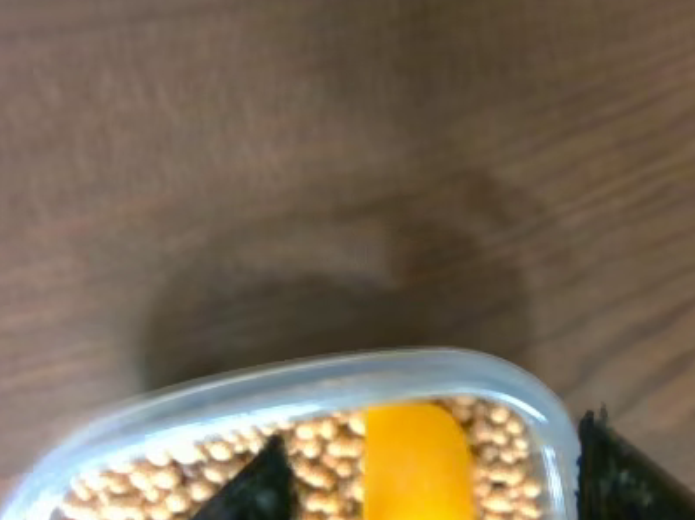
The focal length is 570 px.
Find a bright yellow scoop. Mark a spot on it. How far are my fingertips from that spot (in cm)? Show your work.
Where the fingertips would meet: at (418, 489), depth: about 9.5 cm
Bright yellow scoop: at (418, 508), depth: about 15.4 cm
Ahead = object depth - fingertip depth = 15.4 - 9.5 = 5.9 cm
Right of the fingertips: about 0.0 cm
Down from the fingertips: about 2.7 cm
Total distance = sqrt(ahead^2 + right^2 + down^2) = sqrt(5.9^2 + 0.0^2 + 2.7^2) = 6.5 cm
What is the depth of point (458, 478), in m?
0.16
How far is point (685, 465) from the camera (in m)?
0.24
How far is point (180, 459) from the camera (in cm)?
15.7
